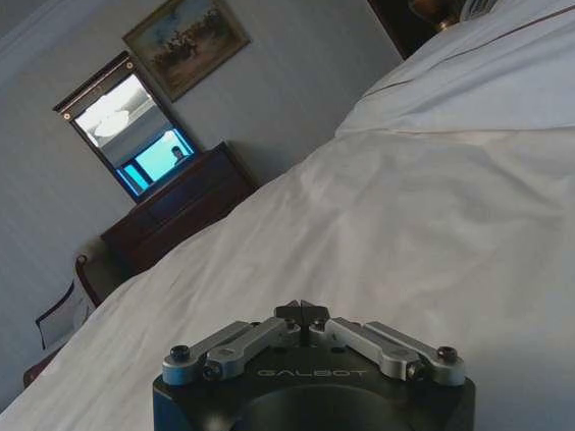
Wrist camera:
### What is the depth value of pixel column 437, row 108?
About 66.6 centimetres from the camera.

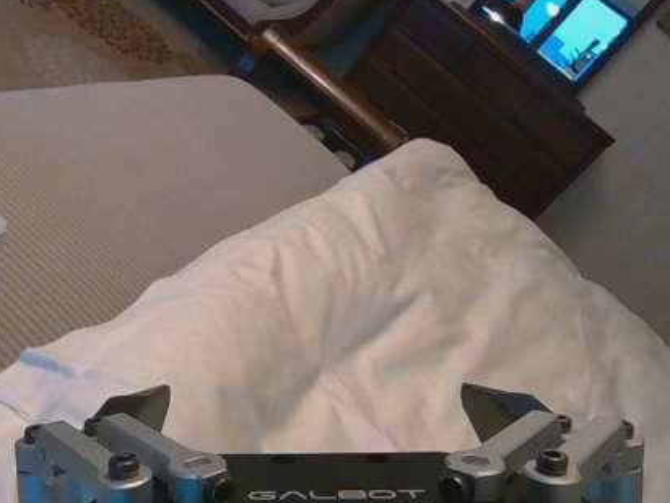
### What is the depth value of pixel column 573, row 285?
About 140.9 centimetres from the camera.

